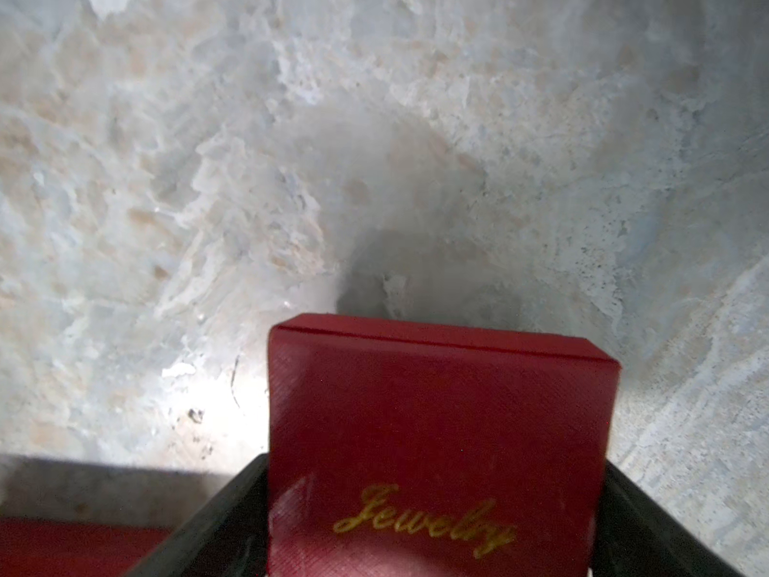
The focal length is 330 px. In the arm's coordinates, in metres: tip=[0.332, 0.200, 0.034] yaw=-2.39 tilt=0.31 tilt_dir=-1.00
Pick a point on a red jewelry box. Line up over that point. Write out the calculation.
Red jewelry box: pixel (442, 426)
Where the gripper would land: (423, 471)
Gap right in the image ≈ 0.003 m
Gap up in the image ≈ 0.022 m
Image right, in the arm's axes = (cos(yaw), sin(yaw)) = (cos(-2.39), sin(-2.39)) = (-0.731, -0.683)
Image up, in the arm's axes = (-sin(yaw), cos(yaw)) = (0.683, -0.731)
Move = gap right × image right + gap up × image up = 0.003 × (-0.731, -0.683) + 0.022 × (0.683, -0.731) = (0.013, -0.018) m
Target = tip + move = (0.332, 0.200) + (0.013, -0.018) = (0.345, 0.182) m
Length of the move = √(0.013² + (-0.018)²) = 0.022 m
Lined up before the move (within 0.02 m)? 0.022 ≥ 0.02, so no
